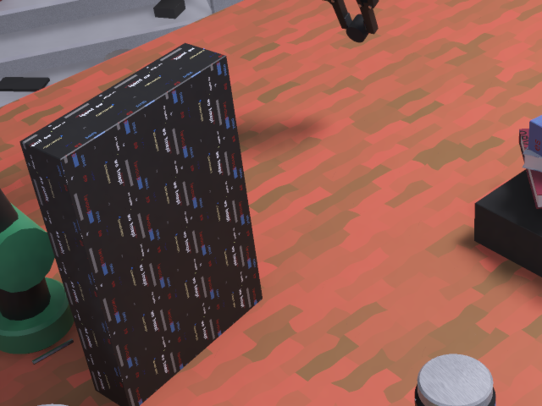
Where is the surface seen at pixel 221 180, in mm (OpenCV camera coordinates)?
(-50, -23, 998)

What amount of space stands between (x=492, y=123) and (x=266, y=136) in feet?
1.04

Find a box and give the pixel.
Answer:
(149,220)

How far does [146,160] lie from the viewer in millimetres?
904

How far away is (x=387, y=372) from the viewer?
1.01 m

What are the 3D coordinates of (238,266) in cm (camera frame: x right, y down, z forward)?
(-3.5, 6.8, 106.8)

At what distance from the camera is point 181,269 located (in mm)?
994

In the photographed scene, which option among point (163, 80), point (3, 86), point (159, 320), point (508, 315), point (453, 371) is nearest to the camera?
point (453, 371)

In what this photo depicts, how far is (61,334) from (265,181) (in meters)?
0.36

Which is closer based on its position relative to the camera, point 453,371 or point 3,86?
point 453,371

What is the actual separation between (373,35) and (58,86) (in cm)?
51.9

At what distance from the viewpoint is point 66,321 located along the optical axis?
1.10 metres

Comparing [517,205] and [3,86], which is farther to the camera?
[3,86]

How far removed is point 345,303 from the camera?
43.53 inches

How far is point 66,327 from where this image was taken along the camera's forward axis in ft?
3.63

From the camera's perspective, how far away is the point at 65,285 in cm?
94.8

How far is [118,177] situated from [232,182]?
0.531 feet

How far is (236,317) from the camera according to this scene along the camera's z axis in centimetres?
109.7
